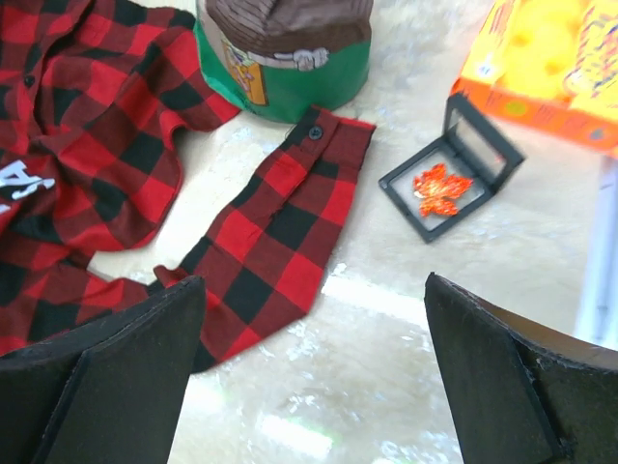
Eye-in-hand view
What's the forward offset of the green container at (275, 84) from the fingertips along the tool axis, in centimeters? A rough figure will do.
Answer: roughly 21 centimetres
How far in front of the tool tip does the orange carton at (539, 70) sit along the approach axis, ignoring sideways offset, in centimeters? A rough figure will do.
Answer: roughly 22 centimetres
What lateral correction lines the TCP up with the orange carton at (539, 70), in centimeters? A rough figure will do.
Answer: 18 centimetres right
Where does the green container at (275, 84) sit, left or right, with respect to the gripper?
Answer: left
